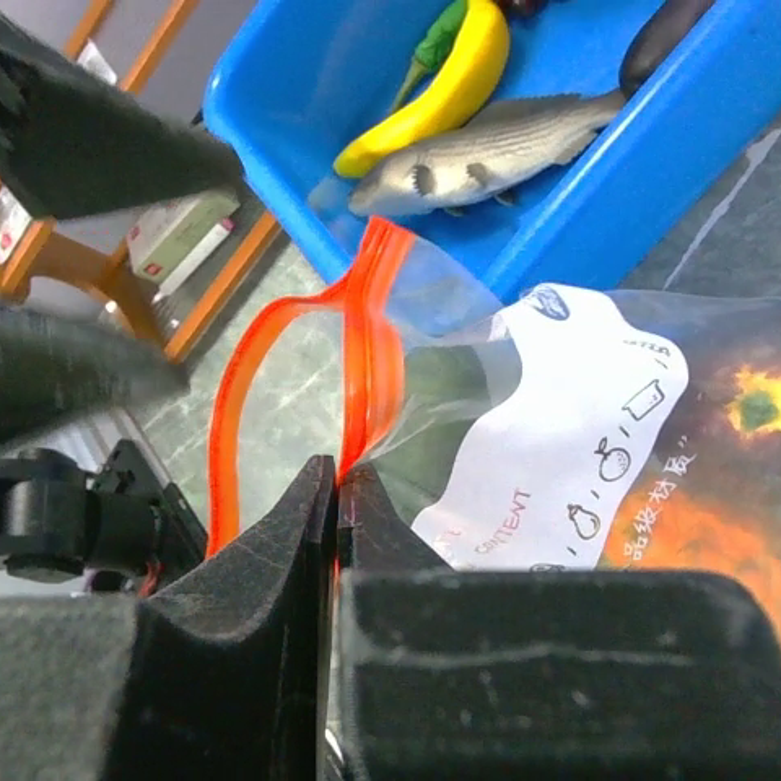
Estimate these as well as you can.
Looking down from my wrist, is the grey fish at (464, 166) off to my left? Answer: no
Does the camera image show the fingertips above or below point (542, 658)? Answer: above
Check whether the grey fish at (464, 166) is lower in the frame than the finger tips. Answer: no
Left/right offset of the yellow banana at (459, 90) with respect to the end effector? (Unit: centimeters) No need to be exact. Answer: right by 6 centimeters
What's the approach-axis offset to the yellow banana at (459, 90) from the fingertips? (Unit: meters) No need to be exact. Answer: roughly 0.37 meters
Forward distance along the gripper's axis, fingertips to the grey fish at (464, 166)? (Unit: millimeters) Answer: roughly 302 millimeters
